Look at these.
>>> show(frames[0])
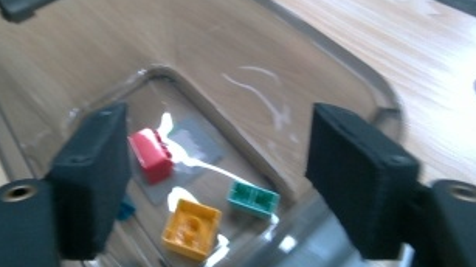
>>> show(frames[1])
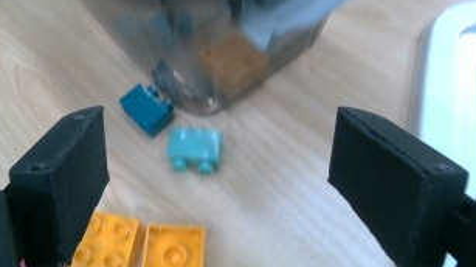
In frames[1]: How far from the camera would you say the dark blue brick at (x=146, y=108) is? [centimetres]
I'd estimate 21.9 cm.
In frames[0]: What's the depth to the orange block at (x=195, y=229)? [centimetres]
It's 23.1 cm away.
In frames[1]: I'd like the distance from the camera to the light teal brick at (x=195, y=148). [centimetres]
Approximately 20.1 cm.
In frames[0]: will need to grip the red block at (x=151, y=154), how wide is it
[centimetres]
2.3 cm wide.
